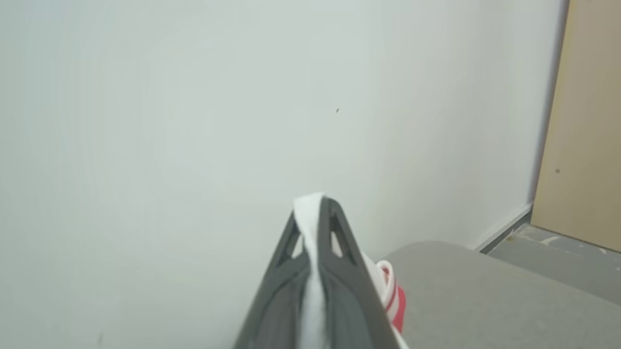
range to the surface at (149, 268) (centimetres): 43.5
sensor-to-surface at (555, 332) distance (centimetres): 36.8
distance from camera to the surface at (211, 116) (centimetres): 45.3
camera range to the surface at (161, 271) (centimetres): 44.5
